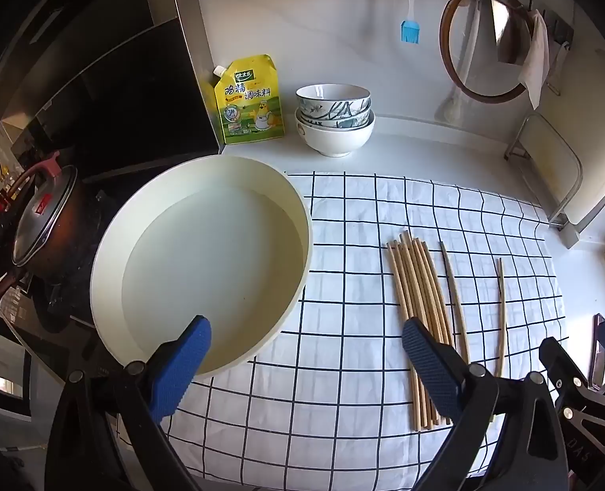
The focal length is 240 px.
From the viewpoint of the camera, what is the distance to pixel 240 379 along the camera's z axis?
229 millimetres

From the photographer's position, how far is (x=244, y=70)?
1.170ft

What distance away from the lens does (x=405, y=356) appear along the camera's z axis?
23.0 centimetres

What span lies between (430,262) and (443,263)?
0.072 feet

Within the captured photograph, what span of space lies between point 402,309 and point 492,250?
19.1 centimetres

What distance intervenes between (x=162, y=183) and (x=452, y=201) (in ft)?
1.446

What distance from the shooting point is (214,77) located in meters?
0.358

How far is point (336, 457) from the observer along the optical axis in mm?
176

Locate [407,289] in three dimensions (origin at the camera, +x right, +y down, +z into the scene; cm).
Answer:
(12.5, 5.2, 26.6)

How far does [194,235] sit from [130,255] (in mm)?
115

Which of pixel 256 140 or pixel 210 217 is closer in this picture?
pixel 210 217

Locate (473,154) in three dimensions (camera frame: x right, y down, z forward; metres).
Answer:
(0.382, -0.208, 0.415)

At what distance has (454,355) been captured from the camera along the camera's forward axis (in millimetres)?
71

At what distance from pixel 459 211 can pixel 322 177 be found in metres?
0.226

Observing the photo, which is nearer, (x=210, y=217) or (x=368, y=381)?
(x=368, y=381)

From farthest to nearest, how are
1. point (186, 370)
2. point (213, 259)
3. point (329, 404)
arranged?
1. point (213, 259)
2. point (329, 404)
3. point (186, 370)

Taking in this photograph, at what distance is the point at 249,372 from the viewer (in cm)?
23.4

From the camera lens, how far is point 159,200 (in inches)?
12.50

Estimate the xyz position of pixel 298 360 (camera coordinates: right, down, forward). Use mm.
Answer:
(-4, 123, 239)

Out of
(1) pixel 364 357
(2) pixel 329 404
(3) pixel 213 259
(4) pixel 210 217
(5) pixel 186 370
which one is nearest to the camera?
(5) pixel 186 370

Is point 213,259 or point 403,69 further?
point 403,69

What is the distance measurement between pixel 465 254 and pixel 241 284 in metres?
0.305

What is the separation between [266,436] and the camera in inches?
7.57
